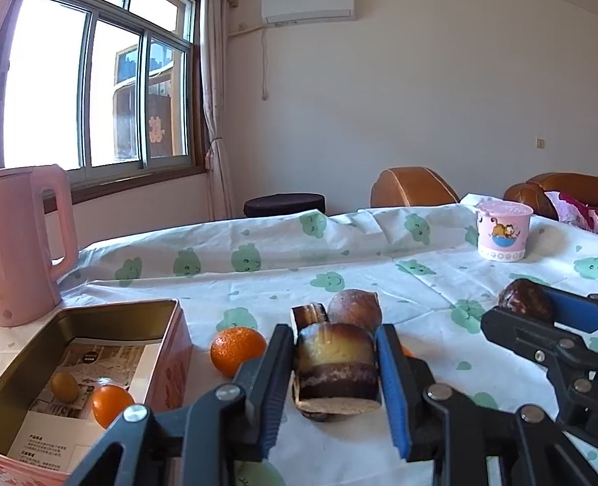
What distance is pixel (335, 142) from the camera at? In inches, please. Roughly 98.2 in.
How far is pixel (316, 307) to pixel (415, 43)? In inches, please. Roughly 107.5 in.
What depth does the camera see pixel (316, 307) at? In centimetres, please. Roughly 27.5 cm.
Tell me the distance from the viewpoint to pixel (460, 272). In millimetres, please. Roughly 394 mm.
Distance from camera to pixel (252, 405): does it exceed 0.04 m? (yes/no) Yes.
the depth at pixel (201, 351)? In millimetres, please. Roughly 267 mm.
